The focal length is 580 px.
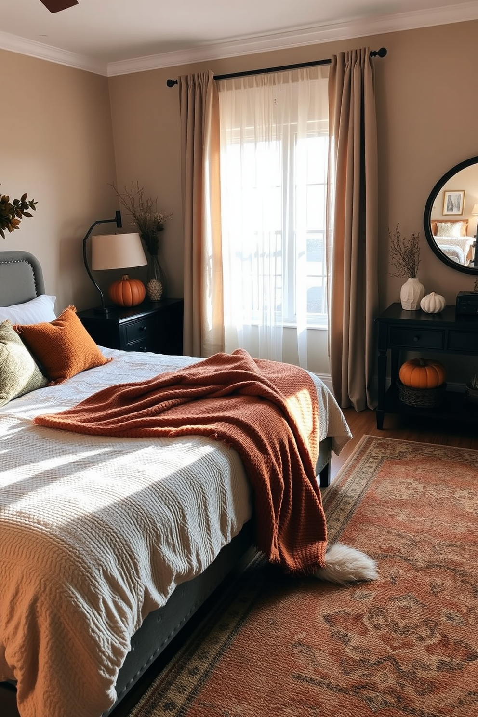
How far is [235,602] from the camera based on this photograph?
2229mm

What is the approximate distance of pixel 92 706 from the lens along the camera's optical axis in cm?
141

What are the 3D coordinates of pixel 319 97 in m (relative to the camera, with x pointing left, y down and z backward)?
(-0.57, -1.85, -4.10)

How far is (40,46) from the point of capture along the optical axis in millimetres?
4051

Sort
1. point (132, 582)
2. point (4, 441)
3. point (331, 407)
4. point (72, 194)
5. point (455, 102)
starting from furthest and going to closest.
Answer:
point (72, 194) → point (455, 102) → point (331, 407) → point (4, 441) → point (132, 582)

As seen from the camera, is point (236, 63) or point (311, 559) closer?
point (311, 559)

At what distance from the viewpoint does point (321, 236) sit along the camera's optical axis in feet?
14.2

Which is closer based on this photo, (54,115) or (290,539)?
(290,539)

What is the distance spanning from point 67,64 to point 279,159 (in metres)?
1.75

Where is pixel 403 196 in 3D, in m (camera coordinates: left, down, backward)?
(-1.15, -1.13, -4.05)

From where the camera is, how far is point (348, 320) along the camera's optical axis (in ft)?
13.7

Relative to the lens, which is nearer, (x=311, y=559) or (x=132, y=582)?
(x=132, y=582)

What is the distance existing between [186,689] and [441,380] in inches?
103

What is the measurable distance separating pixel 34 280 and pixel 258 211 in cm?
172

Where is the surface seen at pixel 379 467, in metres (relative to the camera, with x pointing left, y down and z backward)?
(-0.81, 0.63, -3.35)

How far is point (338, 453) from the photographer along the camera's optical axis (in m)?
3.10

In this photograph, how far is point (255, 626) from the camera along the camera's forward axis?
2088mm

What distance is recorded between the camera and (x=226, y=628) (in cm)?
209

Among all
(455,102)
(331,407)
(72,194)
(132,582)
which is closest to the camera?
(132,582)

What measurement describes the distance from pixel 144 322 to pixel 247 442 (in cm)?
251

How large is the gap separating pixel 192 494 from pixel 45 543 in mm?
502

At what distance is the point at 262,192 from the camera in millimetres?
4383

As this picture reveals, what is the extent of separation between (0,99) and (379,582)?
3719 mm
